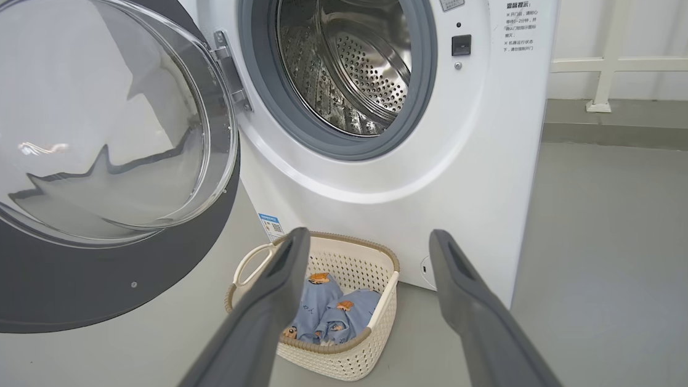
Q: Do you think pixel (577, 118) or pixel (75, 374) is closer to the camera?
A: pixel (75, 374)
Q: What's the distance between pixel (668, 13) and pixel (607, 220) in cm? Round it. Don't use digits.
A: sixty-six centimetres
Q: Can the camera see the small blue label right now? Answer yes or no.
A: yes
